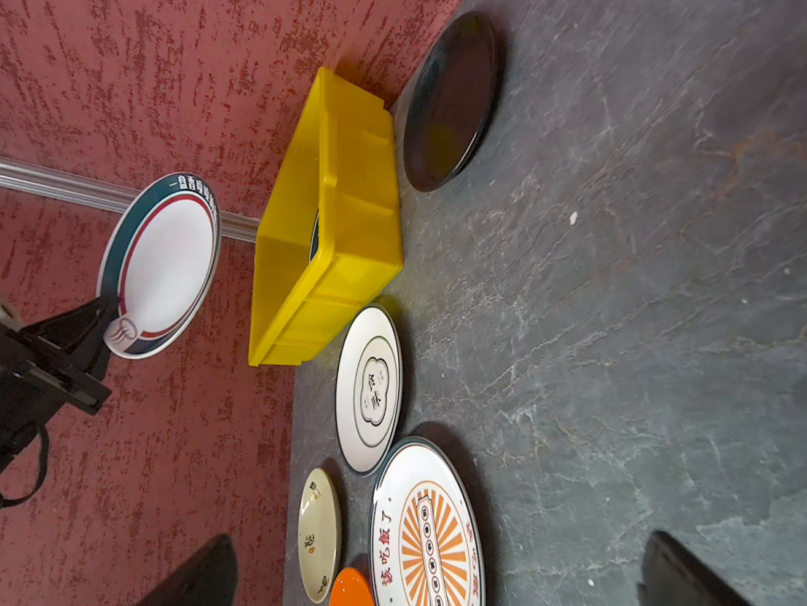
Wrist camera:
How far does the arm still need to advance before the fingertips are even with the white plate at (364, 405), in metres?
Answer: 0.344 m
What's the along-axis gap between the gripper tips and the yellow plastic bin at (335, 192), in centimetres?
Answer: 37.9 cm
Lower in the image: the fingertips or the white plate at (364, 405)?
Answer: the fingertips
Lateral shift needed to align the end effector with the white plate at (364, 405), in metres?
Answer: left by 0.078 m
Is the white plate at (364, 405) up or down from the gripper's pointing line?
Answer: down
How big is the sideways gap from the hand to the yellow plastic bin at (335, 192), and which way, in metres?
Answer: left by 0.095 m
